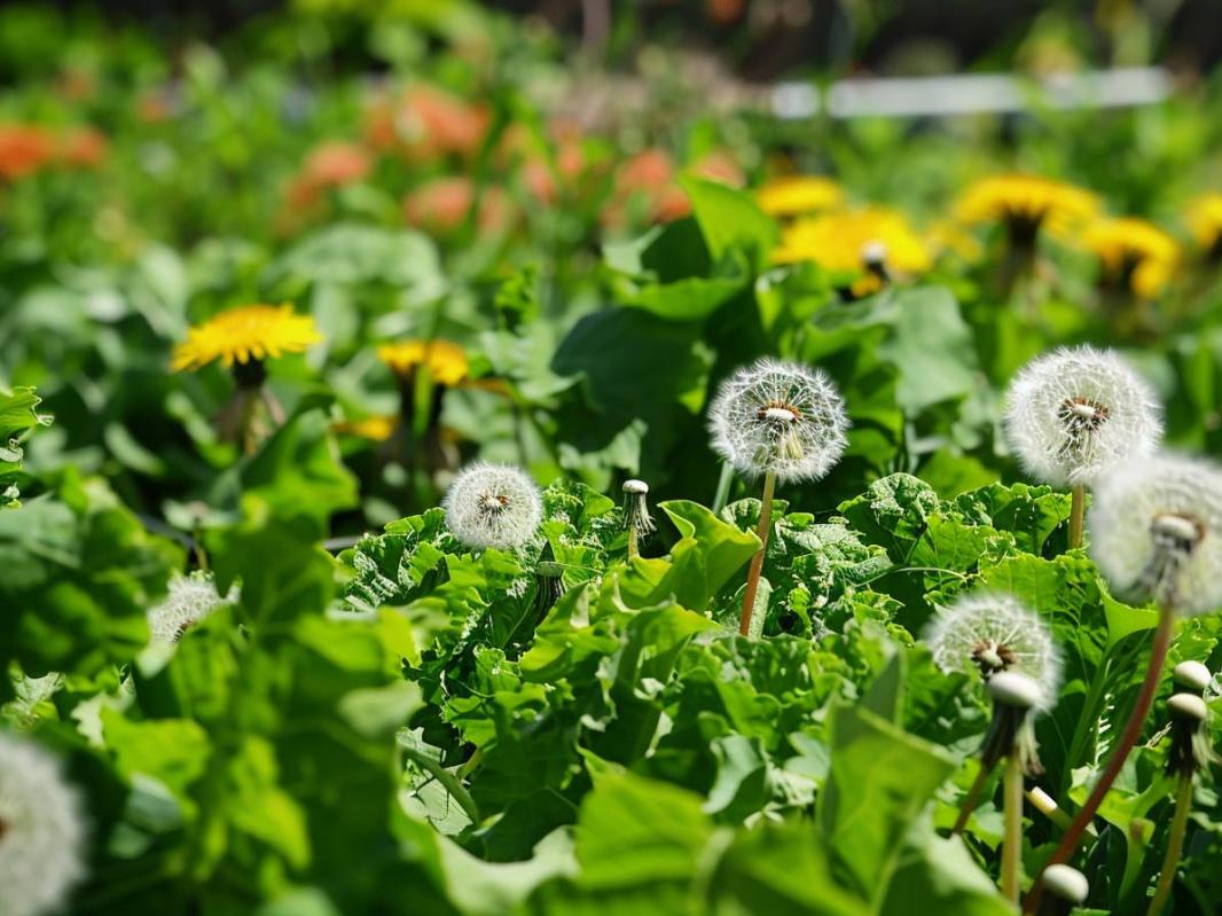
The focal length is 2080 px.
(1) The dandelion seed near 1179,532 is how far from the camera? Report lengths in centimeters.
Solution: approximately 46.8 centimeters
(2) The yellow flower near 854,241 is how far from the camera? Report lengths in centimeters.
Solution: approximately 82.3 centimeters
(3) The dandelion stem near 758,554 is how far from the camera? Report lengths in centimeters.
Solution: approximately 53.8 centimeters
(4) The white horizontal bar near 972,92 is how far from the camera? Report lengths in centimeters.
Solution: approximately 189.4 centimeters
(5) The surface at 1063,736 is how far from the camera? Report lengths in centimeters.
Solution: approximately 54.7 centimeters
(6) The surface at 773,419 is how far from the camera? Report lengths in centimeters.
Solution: approximately 53.8 centimeters
